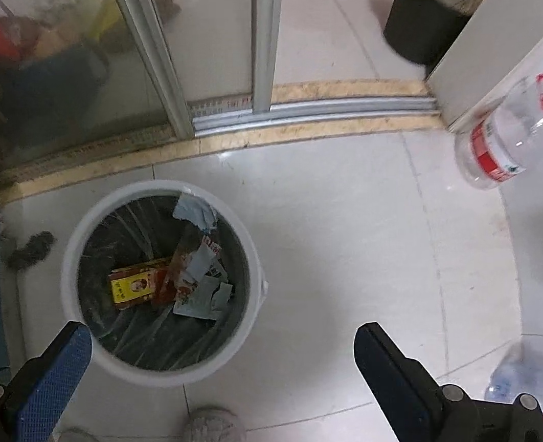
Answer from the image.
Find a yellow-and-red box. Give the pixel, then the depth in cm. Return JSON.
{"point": [135, 287], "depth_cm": 44.0}

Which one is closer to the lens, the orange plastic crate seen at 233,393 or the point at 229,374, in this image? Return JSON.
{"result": null}

